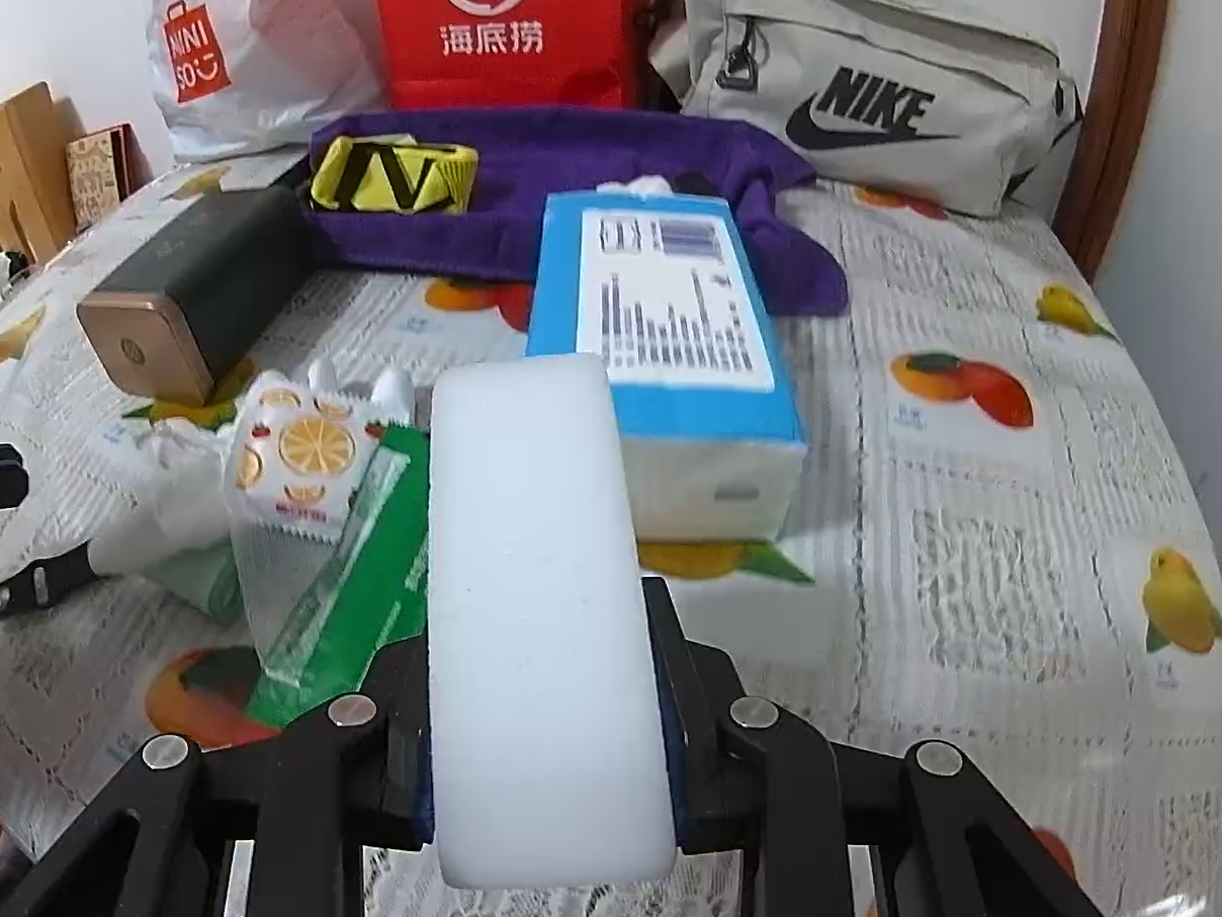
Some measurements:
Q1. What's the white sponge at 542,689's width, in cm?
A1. 3.1 centimetres

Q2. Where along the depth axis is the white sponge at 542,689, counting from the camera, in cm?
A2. 7.9 centimetres

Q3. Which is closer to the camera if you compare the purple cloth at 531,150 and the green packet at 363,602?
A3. the green packet

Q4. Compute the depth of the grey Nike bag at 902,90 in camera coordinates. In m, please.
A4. 0.367 metres

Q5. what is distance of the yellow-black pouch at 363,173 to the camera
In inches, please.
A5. 14.9 inches

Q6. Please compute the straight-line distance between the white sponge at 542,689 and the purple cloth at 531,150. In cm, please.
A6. 46.4 centimetres

